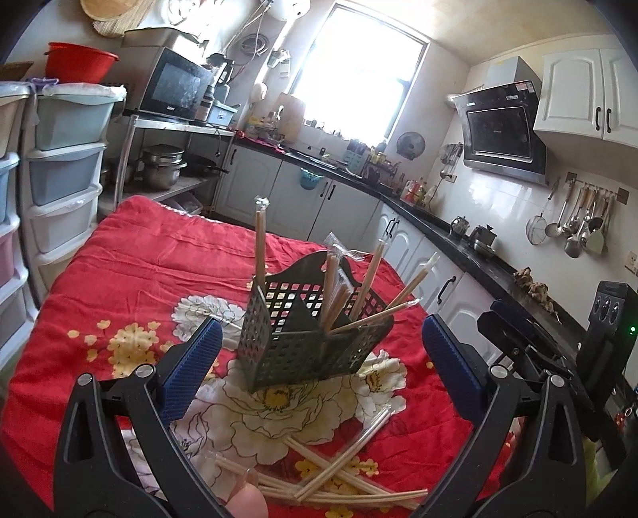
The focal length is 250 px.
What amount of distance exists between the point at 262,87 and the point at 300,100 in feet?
1.31

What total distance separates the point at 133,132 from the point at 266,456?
3.022 ft

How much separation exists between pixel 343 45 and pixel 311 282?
8.988ft

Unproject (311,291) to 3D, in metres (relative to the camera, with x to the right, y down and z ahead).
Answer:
(-0.009, 0.047, 0.307)

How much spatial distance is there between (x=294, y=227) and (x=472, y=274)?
4.786 ft

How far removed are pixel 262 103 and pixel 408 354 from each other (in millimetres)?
2345

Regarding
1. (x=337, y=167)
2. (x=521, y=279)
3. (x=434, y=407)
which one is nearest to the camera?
(x=434, y=407)

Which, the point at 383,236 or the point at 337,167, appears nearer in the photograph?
the point at 383,236

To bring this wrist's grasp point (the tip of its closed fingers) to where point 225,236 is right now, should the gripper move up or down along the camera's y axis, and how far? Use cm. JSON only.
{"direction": "up", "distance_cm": 7.6}

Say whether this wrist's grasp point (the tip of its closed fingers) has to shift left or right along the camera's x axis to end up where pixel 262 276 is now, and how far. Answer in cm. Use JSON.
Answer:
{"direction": "left", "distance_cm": 5.9}

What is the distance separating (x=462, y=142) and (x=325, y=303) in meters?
2.35

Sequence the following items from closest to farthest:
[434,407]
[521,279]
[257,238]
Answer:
[257,238] → [434,407] → [521,279]

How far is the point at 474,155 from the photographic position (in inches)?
58.29

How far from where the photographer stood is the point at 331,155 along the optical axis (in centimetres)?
222.8

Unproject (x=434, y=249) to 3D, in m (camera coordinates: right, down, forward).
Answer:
(0.515, -0.023, 1.013)

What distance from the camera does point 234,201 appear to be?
185.1 cm

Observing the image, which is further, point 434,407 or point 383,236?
point 383,236

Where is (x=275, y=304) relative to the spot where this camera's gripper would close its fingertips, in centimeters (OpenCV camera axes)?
(-5.2, 2.7, 16.3)

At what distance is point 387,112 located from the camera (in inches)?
84.78

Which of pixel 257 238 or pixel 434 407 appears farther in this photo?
pixel 434 407

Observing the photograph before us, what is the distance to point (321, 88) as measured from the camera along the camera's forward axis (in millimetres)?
2061

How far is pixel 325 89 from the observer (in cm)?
206.5

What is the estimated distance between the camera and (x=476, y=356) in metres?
0.07

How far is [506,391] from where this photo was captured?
0.05 m

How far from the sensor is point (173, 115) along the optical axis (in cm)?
77.3

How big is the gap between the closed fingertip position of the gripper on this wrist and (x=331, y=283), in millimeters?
96

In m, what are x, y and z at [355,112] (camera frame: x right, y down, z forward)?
(0.373, -1.427, 2.158)
